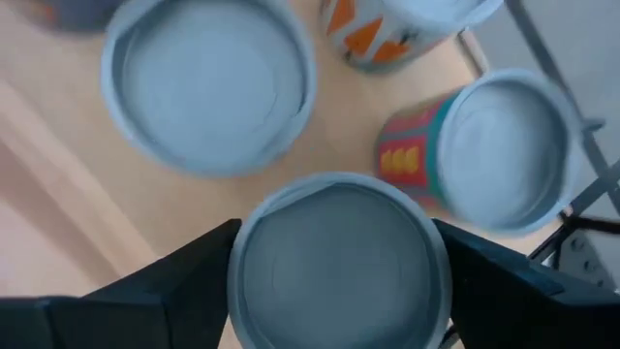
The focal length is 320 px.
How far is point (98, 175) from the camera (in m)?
0.187
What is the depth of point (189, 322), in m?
0.068
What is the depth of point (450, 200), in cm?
12.2
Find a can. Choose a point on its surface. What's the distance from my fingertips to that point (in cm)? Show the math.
Where the fingertips would meet: pixel (338, 230), depth ≈ 10.9 cm
Can: pixel (479, 151), depth ≈ 12.1 cm
Ahead = object depth - fingertip depth = 12.1 - 10.9 = 1.2 cm
Right of the fingertips ≈ 5.5 cm
Down from the fingertips ≈ -2.8 cm
Straight-line distance = √(ahead² + right² + down²) = √(1.2² + 5.5² + (-2.8)²) = 6.3 cm
